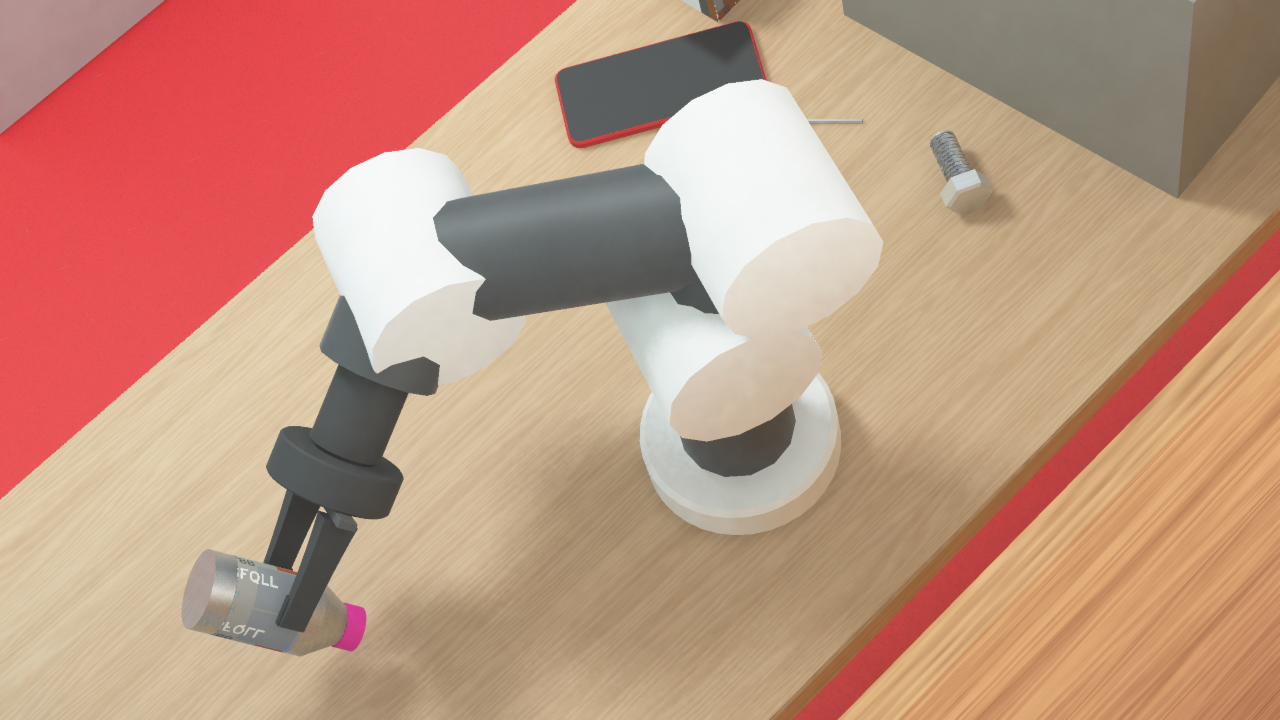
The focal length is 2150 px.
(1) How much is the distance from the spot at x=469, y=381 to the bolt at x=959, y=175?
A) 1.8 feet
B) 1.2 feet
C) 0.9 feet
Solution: B
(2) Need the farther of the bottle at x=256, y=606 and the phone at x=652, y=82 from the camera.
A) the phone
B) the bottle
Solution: A
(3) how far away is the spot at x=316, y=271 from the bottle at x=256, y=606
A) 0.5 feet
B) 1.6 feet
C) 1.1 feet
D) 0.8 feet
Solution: C
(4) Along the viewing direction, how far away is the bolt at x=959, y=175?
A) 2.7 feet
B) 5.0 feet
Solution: B
